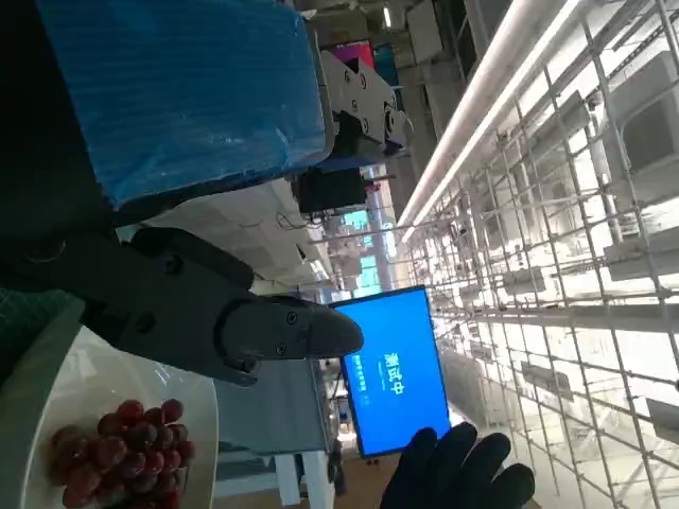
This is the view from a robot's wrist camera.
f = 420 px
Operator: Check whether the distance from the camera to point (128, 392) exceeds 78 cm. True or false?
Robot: false
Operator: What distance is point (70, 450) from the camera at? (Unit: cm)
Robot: The camera is 25.5 cm from point (70, 450).
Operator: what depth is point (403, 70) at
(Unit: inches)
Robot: Point (403, 70) sits about 224.5 in away.
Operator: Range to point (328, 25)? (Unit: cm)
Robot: 524.9 cm.
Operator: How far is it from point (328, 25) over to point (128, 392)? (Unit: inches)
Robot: Around 227.0 in, point to point.
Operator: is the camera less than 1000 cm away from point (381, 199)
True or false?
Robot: true
